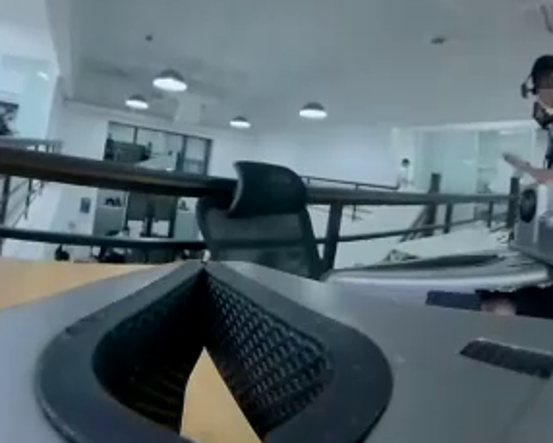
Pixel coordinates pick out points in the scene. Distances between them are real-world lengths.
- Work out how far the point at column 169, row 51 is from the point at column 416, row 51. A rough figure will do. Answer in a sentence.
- It comes to 13 ft.
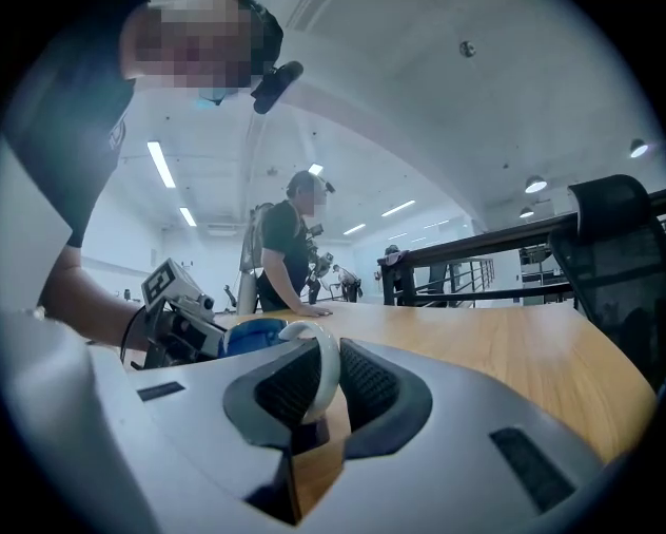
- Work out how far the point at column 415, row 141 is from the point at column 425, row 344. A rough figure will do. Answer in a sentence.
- It comes to 7 ft.
